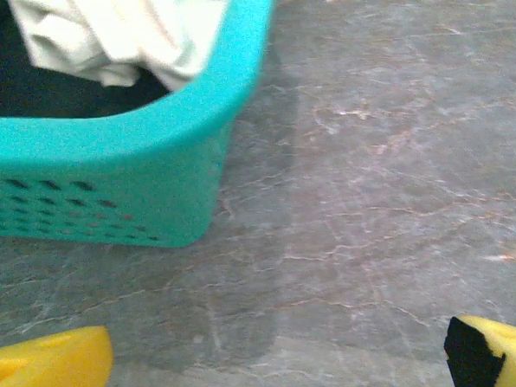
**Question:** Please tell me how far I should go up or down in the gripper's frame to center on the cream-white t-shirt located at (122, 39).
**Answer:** up by 7.4 centimetres

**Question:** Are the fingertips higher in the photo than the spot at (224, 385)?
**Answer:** yes

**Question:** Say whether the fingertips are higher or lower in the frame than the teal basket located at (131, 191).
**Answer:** lower

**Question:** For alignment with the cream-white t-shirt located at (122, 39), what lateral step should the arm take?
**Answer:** left by 6.7 centimetres

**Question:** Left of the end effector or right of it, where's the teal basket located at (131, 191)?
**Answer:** left

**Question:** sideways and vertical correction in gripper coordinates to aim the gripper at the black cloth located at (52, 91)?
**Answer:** left by 11.2 centimetres / up by 5.2 centimetres

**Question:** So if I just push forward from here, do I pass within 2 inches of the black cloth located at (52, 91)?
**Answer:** no

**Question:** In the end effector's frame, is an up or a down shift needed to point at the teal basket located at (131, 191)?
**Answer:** up

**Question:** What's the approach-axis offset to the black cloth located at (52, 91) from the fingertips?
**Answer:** 10.4 centimetres

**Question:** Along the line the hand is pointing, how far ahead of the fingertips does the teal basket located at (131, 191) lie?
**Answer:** 2.5 centimetres

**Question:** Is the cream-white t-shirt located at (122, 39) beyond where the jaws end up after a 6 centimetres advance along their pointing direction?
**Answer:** yes

